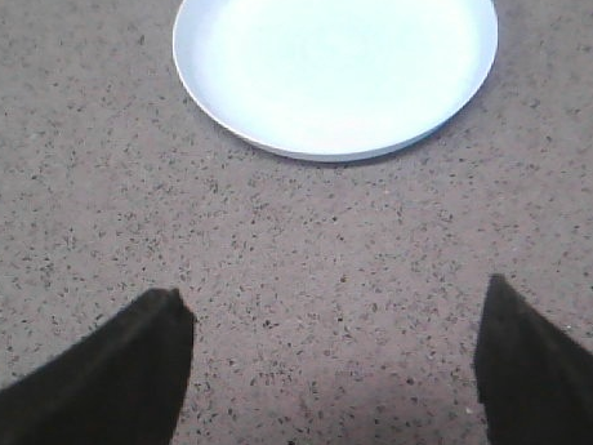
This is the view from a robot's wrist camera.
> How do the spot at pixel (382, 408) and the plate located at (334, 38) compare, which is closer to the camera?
spot at pixel (382, 408)
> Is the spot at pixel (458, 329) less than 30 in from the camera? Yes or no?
yes
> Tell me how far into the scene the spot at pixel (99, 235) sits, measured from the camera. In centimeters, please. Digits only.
32
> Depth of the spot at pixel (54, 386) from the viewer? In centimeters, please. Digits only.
8
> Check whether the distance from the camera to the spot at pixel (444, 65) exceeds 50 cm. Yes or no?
no
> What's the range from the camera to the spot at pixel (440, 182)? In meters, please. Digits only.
0.32
